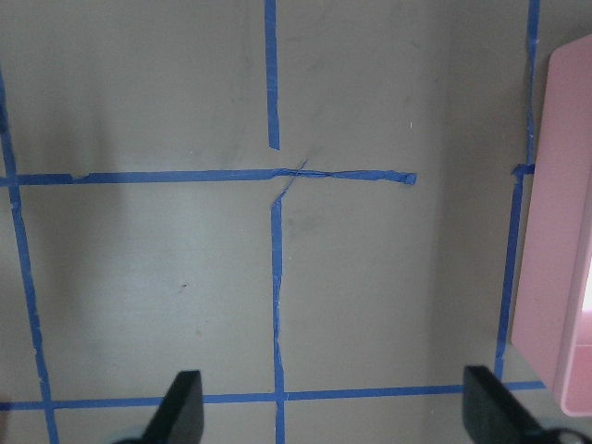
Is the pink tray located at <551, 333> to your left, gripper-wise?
no

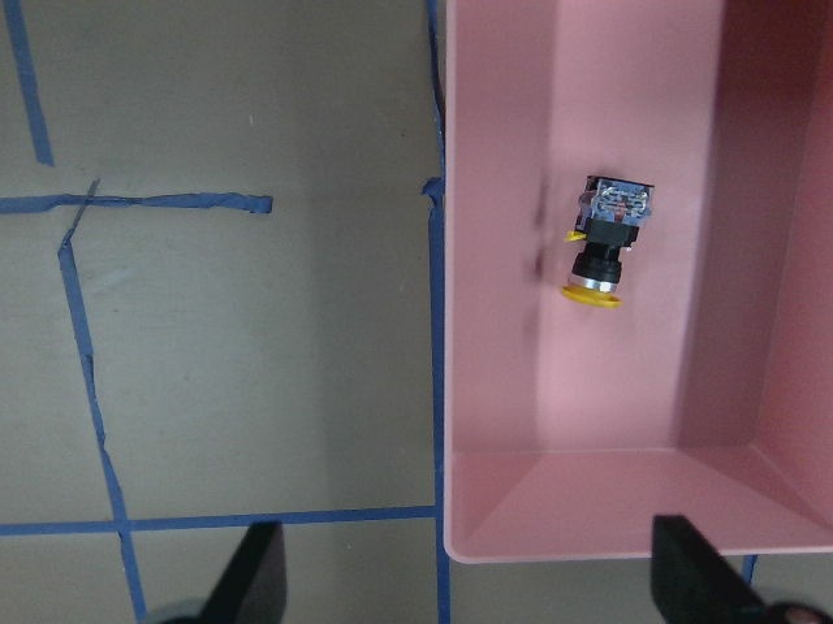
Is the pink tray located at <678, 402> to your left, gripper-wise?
no

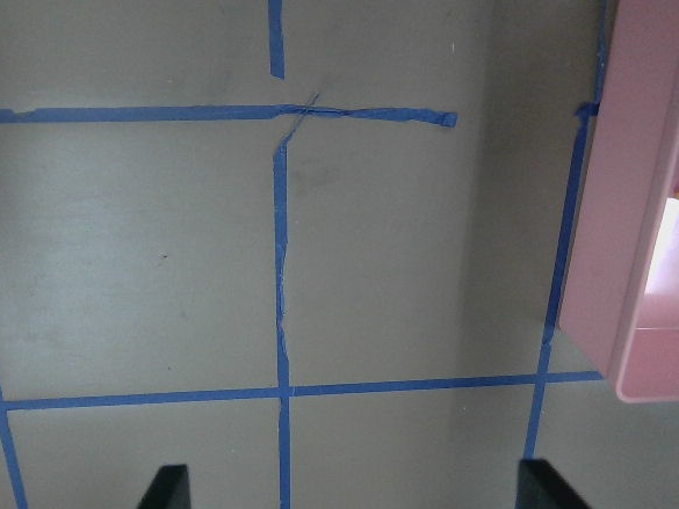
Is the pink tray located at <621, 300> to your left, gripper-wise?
no

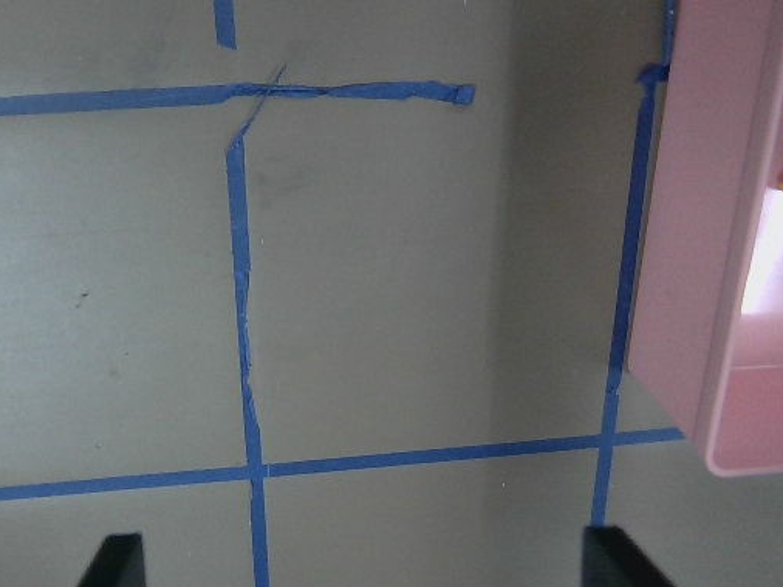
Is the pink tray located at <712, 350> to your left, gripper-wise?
no

